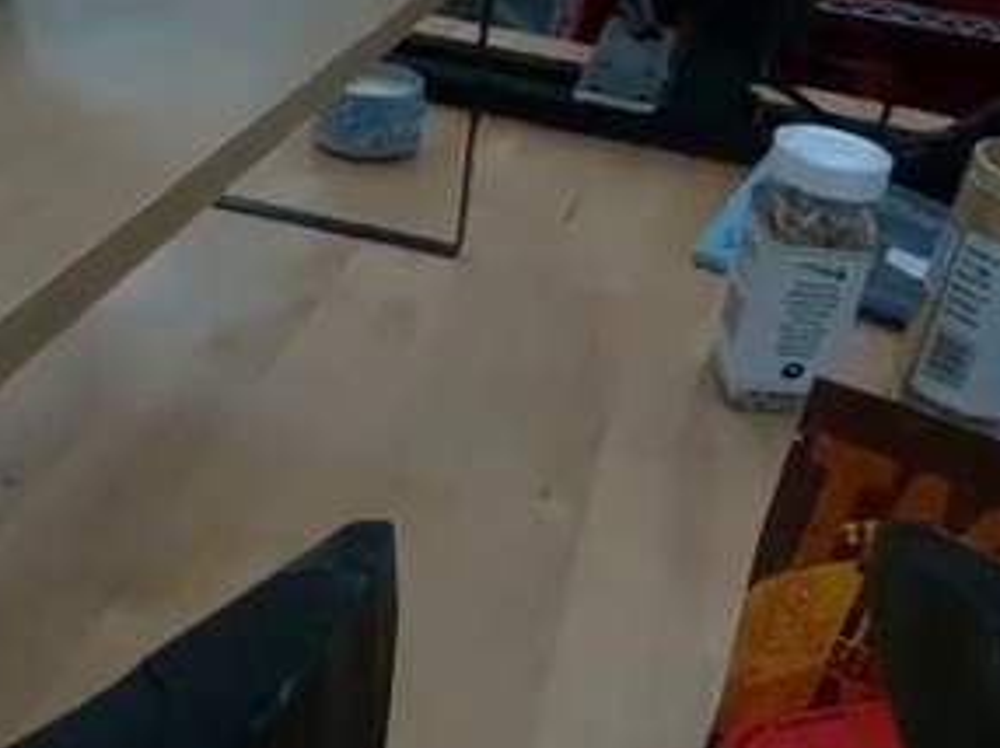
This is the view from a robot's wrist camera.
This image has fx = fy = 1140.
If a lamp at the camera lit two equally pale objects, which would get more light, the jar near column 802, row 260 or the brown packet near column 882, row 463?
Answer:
the brown packet
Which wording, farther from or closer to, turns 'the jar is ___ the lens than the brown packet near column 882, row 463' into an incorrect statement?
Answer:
closer to
